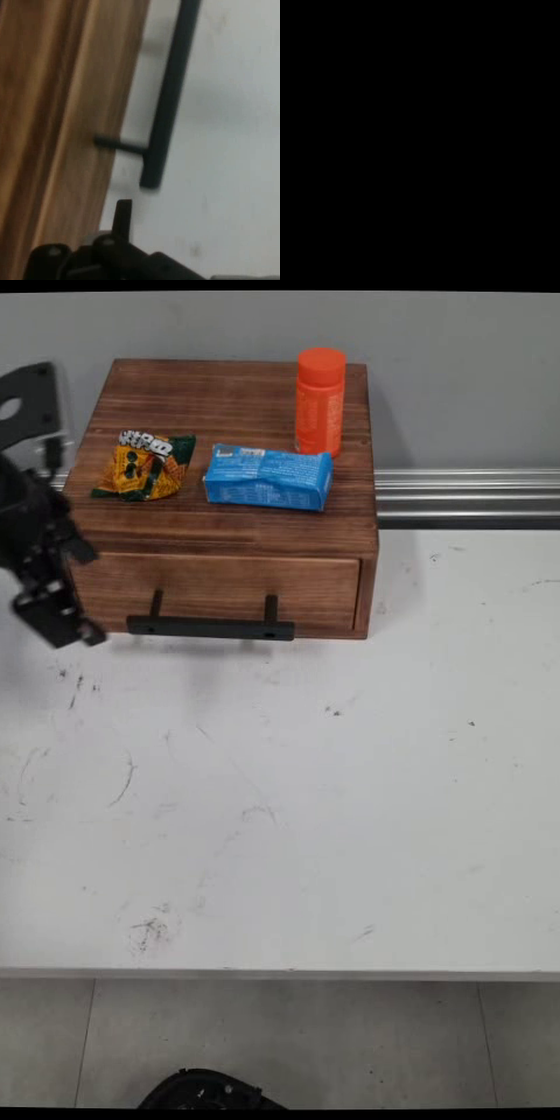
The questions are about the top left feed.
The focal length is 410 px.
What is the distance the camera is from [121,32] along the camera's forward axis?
32.2cm

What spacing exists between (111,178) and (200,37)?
15.2 centimetres

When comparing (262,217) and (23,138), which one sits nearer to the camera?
(23,138)

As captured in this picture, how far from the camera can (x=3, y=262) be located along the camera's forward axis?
0.250 metres

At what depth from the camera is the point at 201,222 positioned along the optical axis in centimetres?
35.2

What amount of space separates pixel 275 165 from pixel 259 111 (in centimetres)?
4.9

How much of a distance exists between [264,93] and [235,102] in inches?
1.02

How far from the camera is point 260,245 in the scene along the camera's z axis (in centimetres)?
34.0

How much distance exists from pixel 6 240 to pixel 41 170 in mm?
47

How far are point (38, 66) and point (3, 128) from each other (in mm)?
43

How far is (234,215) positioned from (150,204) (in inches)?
2.88

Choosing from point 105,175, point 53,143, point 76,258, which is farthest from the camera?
point 105,175

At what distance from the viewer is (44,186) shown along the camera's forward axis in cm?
24.4

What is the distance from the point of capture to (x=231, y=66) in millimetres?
362

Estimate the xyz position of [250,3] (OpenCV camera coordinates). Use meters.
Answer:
(0.099, -0.122, 0.364)

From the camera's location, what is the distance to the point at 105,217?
371mm

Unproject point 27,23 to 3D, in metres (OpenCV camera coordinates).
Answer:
(-0.069, -0.071, 0.255)

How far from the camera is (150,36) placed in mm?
381

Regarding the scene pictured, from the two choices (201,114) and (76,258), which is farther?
(201,114)

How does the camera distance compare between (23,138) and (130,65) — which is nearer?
(23,138)

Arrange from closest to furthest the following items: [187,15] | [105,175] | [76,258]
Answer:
[76,258], [187,15], [105,175]

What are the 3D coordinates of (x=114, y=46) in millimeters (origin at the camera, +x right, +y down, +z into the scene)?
(-19, -72, 313)

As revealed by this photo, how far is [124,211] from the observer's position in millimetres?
163
